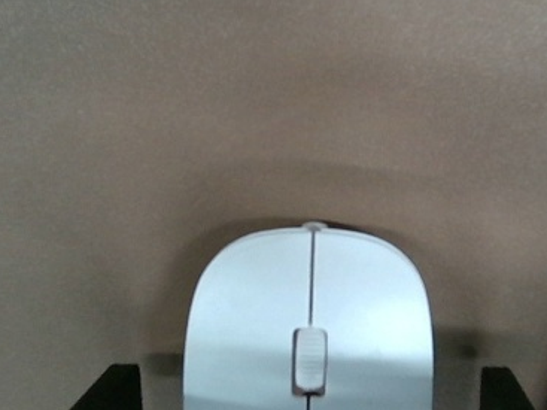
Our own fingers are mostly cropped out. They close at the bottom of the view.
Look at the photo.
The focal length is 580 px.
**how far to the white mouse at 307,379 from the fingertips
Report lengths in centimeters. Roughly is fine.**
5 cm

